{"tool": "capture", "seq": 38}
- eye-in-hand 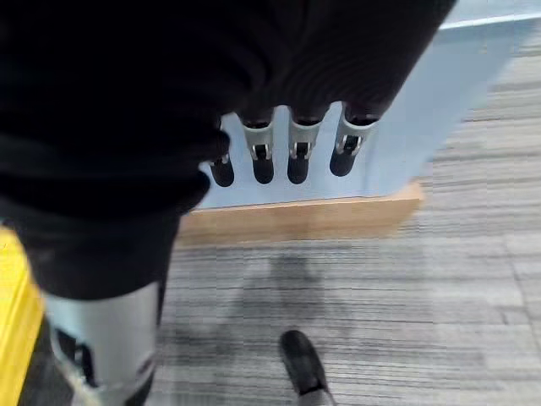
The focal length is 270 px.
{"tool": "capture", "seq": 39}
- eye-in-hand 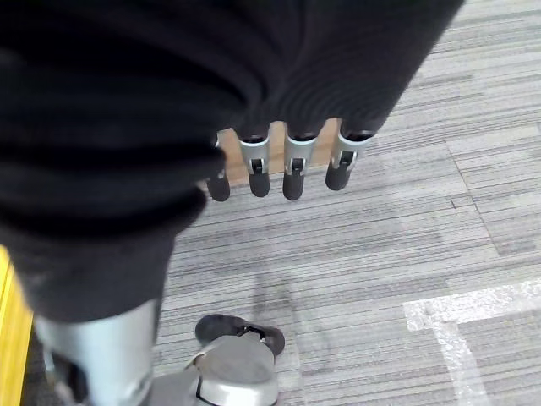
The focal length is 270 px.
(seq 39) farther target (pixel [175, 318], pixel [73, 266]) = Pixel [175, 318]
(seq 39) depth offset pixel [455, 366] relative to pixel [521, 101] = -5.8 inches
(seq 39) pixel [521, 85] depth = 25.3 inches
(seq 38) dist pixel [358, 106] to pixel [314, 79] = 1.1 inches
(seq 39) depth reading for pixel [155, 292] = 3.2 inches
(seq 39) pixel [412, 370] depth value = 19.4 inches
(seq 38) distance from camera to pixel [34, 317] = 18.7 inches
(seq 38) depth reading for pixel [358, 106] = 3.8 inches
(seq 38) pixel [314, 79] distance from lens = 3.0 inches
